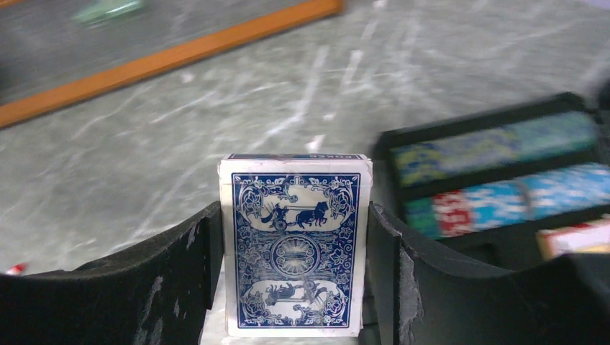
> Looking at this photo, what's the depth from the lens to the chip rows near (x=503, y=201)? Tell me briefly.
The chip rows near (x=503, y=201) sit about 10.6 in away.
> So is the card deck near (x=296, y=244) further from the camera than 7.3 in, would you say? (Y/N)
N.
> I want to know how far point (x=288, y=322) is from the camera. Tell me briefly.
5.8 in from the camera.
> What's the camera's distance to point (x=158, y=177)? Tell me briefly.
I'd say 14.3 in.
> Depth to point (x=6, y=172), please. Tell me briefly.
14.8 in.
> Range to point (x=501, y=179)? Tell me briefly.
11.2 in or so.
